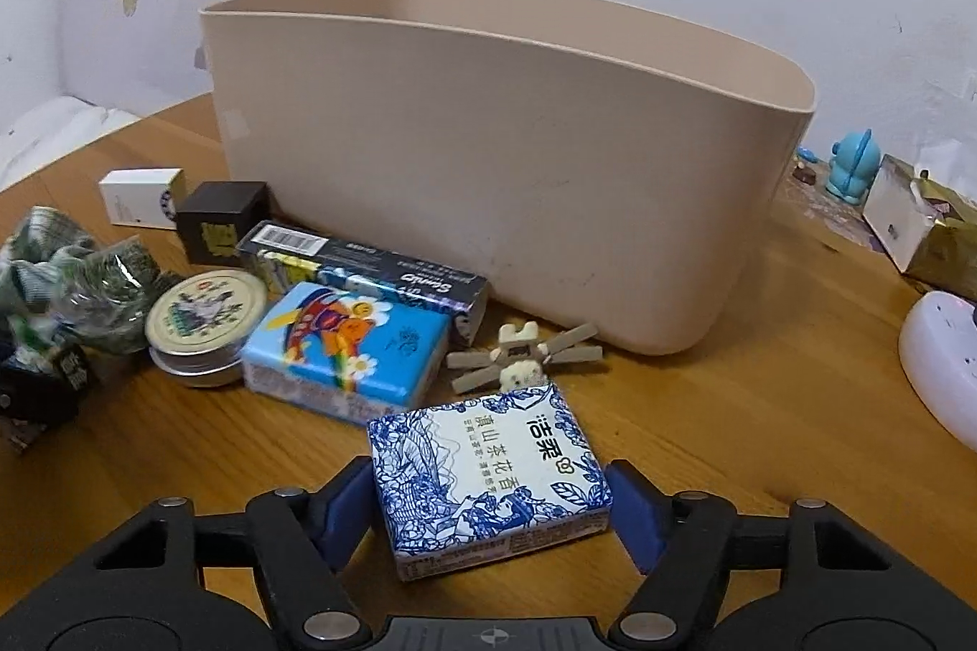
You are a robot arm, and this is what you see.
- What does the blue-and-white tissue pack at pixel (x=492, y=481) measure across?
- Roughly 6 cm.
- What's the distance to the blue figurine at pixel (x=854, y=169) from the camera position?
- I'd say 38 cm.
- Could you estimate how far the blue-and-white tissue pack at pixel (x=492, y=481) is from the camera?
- Approximately 14 cm.
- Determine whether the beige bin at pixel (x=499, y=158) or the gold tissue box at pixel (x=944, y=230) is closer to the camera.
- The closer one is the beige bin.
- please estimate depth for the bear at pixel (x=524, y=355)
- Looks like 20 cm.
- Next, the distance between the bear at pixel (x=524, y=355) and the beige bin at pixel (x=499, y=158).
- My estimate is 7 cm.
